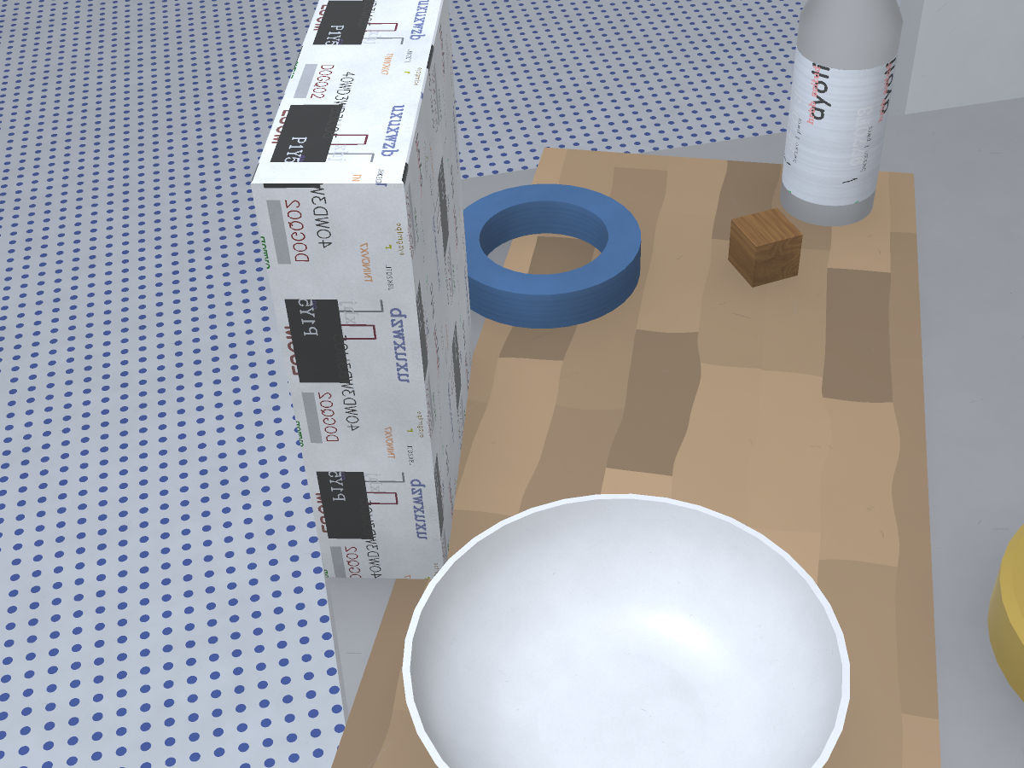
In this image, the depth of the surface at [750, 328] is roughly seven hundred sixty-two millimetres.
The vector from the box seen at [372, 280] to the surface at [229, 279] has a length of one thousand eight hundred nine millimetres.
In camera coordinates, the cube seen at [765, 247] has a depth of seven hundred seventy-three millimetres.
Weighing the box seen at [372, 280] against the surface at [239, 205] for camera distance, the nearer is the box seen at [372, 280].
